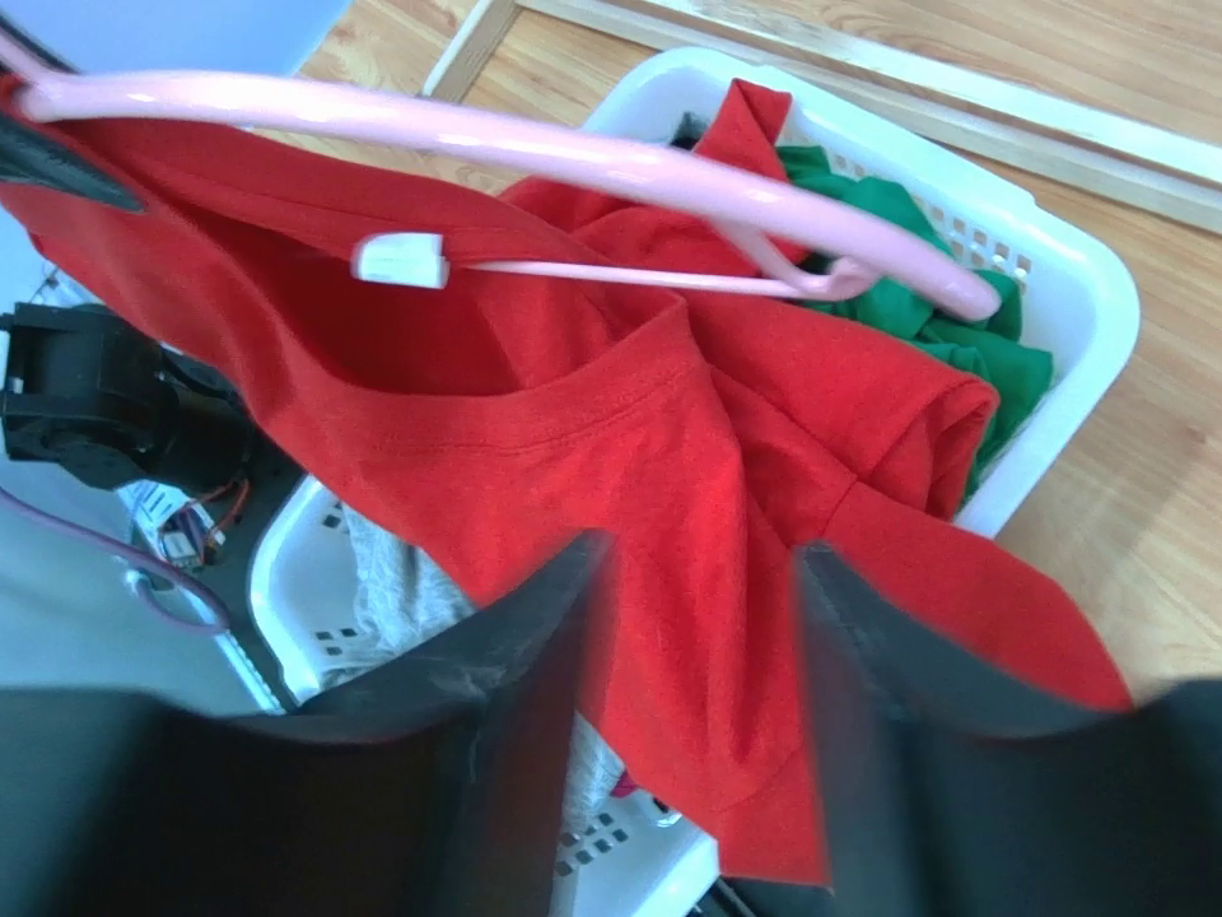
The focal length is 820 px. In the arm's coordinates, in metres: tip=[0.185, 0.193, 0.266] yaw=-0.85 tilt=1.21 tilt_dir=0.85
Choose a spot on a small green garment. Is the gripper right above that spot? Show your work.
Small green garment: pixel (978, 348)
Going straight down, the gripper lands at: (880, 652)
Error right in the image ≈ 0.056 m
Error up in the image ≈ 0.106 m
Image right, in the arm's axes = (cos(yaw), sin(yaw)) = (cos(-0.85), sin(-0.85)) = (0.660, -0.751)
Image up, in the arm's axes = (-sin(yaw), cos(yaw)) = (0.751, 0.660)
Move = error right × image right + error up × image up = 0.056 × (0.660, -0.751) + 0.106 × (0.751, 0.660) = (0.117, 0.028) m
Goal = tip + move = (0.185, 0.193) + (0.117, 0.028) = (0.302, 0.221) m
Length of the move = √(0.117² + 0.028²) = 0.120 m
Lined up (within 0.02 m)? 0.120 ≥ 0.02, so no
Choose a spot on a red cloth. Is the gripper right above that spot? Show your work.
Red cloth: pixel (513, 409)
Going straight down, the gripper lands at: (880, 652)
Error right in the image ≈ -0.092 m
Error up in the image ≈ 0.068 m
Image right, in the arm's axes = (cos(yaw), sin(yaw)) = (cos(-0.85), sin(-0.85)) = (0.660, -0.751)
Image up, in the arm's axes = (-sin(yaw), cos(yaw)) = (0.751, 0.660)
Move = error right × image right + error up × image up = -0.092 × (0.660, -0.751) + 0.068 × (0.751, 0.660) = (-0.010, 0.114) m
Goal = tip + move = (0.185, 0.193) + (-0.010, 0.114) = (0.175, 0.307) m
Length of the move = √((-0.010)² + 0.114²) = 0.114 m
Lined up (within 0.02 m)? 0.114 ≥ 0.02, so no
